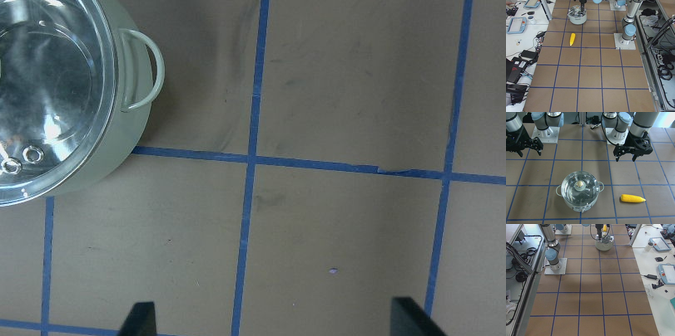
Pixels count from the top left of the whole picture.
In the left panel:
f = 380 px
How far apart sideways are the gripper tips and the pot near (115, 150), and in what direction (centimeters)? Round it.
14 cm left
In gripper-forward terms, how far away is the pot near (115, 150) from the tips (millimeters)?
About 229 mm
